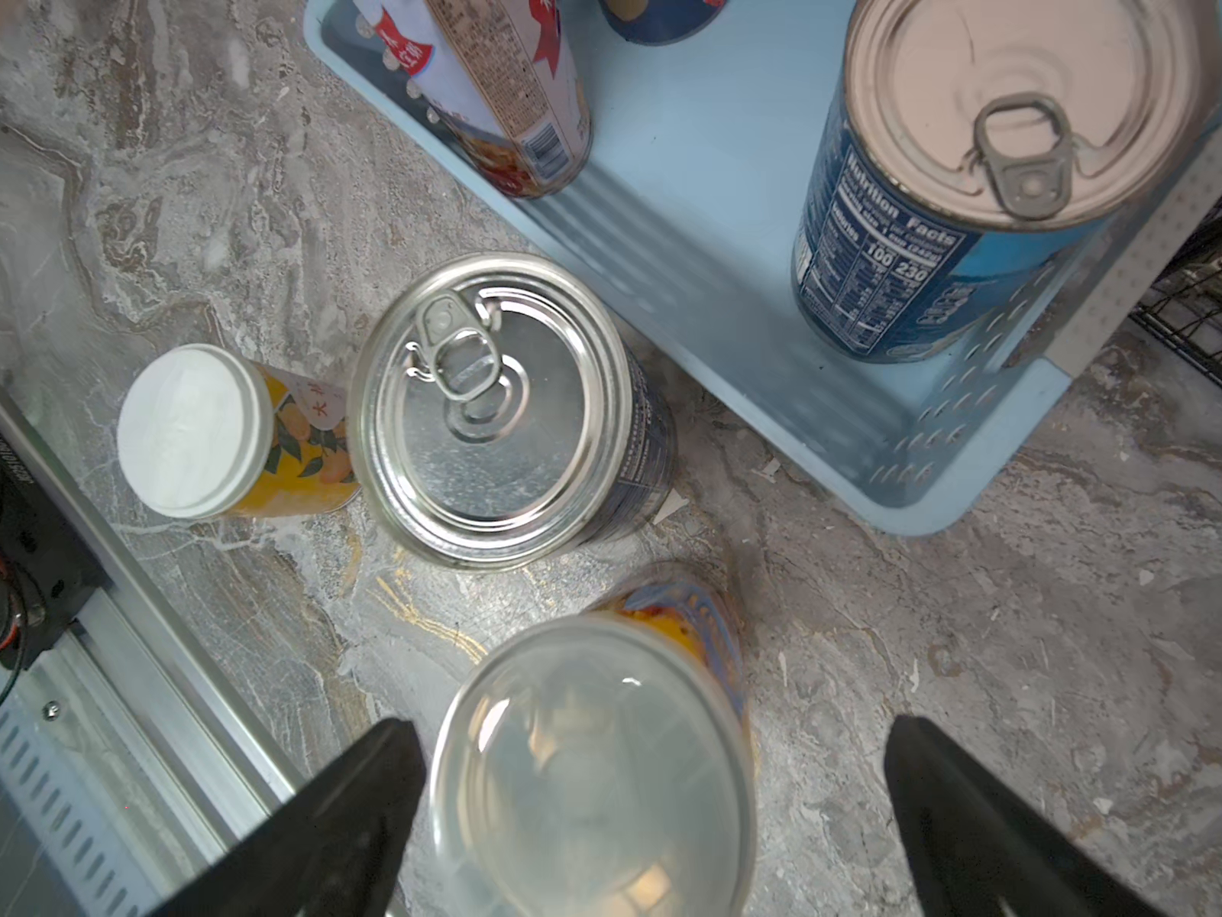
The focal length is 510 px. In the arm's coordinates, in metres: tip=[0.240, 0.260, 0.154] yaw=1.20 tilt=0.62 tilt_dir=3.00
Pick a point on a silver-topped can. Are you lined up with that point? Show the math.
Silver-topped can: at (493, 408)
Spot straight below the gripper: (666, 739)
Gap right in the picture: about -0.056 m
Gap up in the picture: about 0.069 m
Picture right, in the arm's axes = (cos(yaw), sin(yaw)) = (cos(1.20), sin(1.20)) = (0.362, 0.932)
Picture up, in the arm's axes = (-sin(yaw), cos(yaw)) = (-0.932, 0.362)
Move = gap right * picture right + gap up * picture up = -0.056 * (0.362, 0.932) + 0.069 * (-0.932, 0.362) = (-0.085, -0.027) m
Target = tip + move = (0.240, 0.260) + (-0.085, -0.027) = (0.155, 0.233) m
Distance to move = sqrt((-0.085)^2 + (-0.027)^2) = 0.089 m
Lined up (within 0.02 m)? 0.089 >= 0.02, so no
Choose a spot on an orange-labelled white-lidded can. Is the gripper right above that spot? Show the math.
Orange-labelled white-lidded can: at (193, 429)
Spot straight below the gripper: (666, 739)
Gap right in the picture: about -0.201 m
Gap up in the picture: about 0.073 m
Picture right, in the arm's axes = (cos(yaw), sin(yaw)) = (cos(1.20), sin(1.20)) = (0.362, 0.932)
Picture up, in the arm's axes = (-sin(yaw), cos(yaw)) = (-0.932, 0.362)
Move = gap right * picture right + gap up * picture up = -0.201 * (0.362, 0.932) + 0.073 * (-0.932, 0.362) = (-0.141, -0.161) m
Target = tip + move = (0.240, 0.260) + (-0.141, -0.161) = (0.099, 0.099) m
Distance to move = sqrt((-0.141)^2 + (-0.161)^2) = 0.214 m
Lined up (within 0.02 m)? 0.214 >= 0.02, so no
